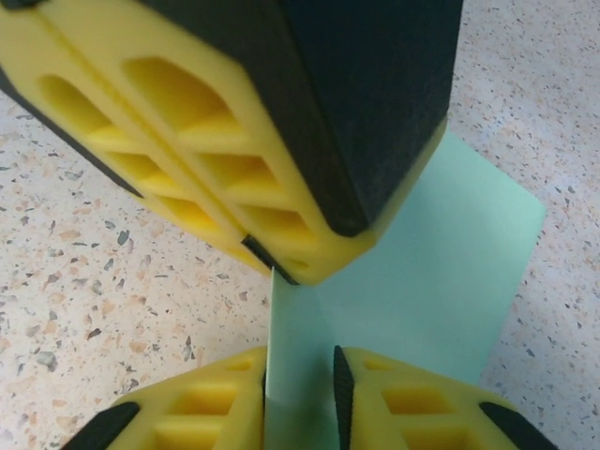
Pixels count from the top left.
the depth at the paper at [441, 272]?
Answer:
136 mm.
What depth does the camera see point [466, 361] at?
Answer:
129 mm.
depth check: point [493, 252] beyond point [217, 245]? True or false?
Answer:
True.
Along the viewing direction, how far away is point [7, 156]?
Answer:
115 mm.
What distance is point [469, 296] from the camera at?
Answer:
138 mm.
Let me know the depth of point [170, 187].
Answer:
56 mm.
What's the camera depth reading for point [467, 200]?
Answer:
152 mm.
